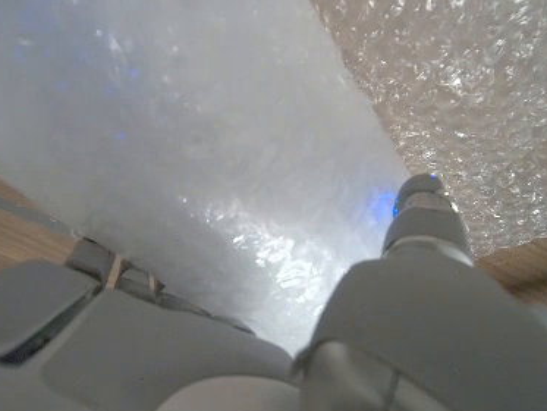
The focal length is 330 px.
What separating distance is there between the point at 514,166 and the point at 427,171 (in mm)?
47

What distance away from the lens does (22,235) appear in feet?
0.936

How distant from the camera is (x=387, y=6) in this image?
0.551 ft

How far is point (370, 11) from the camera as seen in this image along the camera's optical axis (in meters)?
0.169

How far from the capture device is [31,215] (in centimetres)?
26.5

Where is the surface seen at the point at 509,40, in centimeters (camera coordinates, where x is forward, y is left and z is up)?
(18.1, -10.7, 7.0)

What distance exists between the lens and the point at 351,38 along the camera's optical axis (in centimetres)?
17.6

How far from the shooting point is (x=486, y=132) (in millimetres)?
213

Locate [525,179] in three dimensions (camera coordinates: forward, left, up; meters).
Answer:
(0.236, -0.154, 0.013)

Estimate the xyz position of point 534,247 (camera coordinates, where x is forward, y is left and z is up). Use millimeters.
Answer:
(280, -192, -31)

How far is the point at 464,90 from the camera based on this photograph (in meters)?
0.196

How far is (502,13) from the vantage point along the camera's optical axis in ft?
0.565

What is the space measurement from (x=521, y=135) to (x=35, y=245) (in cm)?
39.4

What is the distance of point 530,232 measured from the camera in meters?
0.268
